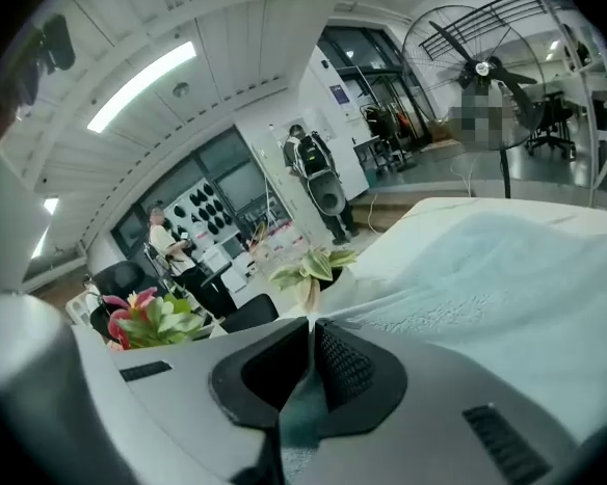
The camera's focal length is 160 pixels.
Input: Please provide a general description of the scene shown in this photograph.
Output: The photograph shows a tilted, wide-angle view of an indoor workspace, with the dark jaws of a gripper in the foreground. A pale blue cloth and plants are close to the gripper, while people stand farther back in the room. A large fan is visible at the upper right, and bright lights are mounted on the white ceiling.
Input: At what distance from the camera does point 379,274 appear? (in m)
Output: 0.18
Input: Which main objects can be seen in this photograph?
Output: A gripper, plants, a pale blue cloth, a large fan, chairs and ceiling lights.
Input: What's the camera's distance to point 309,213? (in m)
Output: 2.46
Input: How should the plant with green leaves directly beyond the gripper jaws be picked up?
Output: It should be held gently by its pot rather than by its leaves, and kept upright.
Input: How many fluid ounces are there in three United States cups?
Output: Three United States cups contain 24 United States fluid ounces.
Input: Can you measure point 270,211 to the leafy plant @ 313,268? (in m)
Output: 2.96
